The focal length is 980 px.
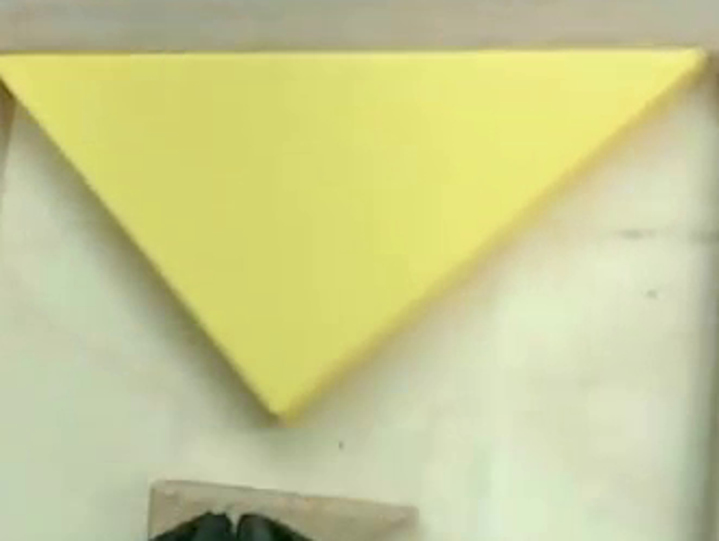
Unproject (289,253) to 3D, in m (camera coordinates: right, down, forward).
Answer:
(-0.009, -0.002, 0.126)

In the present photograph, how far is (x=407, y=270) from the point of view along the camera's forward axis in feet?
0.40

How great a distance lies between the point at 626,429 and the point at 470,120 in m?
0.04

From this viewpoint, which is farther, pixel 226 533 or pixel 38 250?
pixel 38 250

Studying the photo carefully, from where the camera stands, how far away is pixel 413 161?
0.12 m

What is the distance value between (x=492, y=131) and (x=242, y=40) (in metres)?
0.04

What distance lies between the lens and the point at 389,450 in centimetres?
12.7

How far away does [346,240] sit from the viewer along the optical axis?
0.409ft

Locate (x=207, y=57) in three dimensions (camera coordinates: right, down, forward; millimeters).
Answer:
(-20, -28, 134)

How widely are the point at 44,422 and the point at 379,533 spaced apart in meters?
0.05

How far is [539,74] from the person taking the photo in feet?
0.41

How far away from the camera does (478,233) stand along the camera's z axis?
12.2 cm

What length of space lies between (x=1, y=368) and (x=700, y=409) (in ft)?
0.31

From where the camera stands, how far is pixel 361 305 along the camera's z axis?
123mm

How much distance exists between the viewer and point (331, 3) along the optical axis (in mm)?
133

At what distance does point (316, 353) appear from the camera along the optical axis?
123 mm

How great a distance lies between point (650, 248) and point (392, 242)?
32 mm

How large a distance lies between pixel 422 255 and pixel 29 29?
66mm

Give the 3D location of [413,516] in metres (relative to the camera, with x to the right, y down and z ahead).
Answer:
(0.007, 0.031, 0.124)
